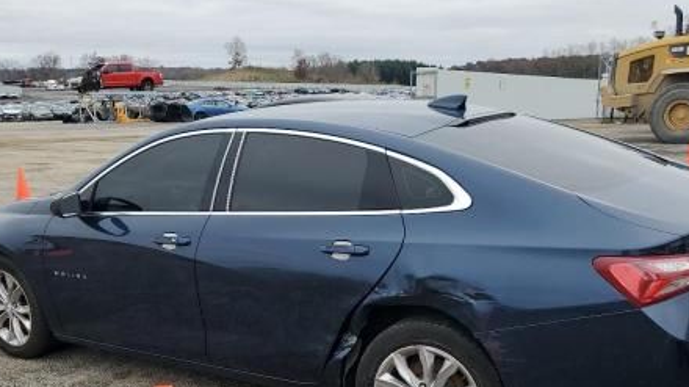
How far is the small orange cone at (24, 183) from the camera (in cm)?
1043.8
